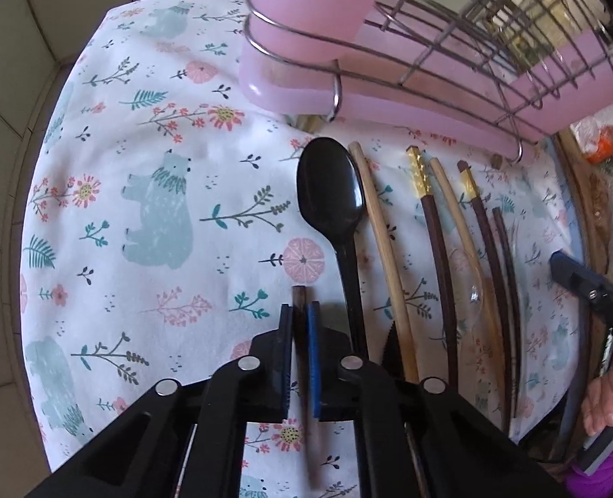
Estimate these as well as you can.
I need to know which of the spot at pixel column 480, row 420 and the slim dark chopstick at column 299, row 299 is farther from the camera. The slim dark chopstick at column 299, row 299.
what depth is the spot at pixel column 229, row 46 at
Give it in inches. Around 5.7 inches.
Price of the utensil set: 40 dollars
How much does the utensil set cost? The utensil set costs 40 dollars.
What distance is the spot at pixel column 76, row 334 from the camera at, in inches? Around 3.7 inches.
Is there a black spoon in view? Yes, there is a black spoon lying among the sticks.
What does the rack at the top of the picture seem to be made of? Metal wire
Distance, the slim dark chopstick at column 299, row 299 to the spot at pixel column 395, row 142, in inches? Around 4.7 inches.
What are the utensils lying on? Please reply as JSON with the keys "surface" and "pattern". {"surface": "white cloth", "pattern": "bears, flowers and leafy sprigs"}
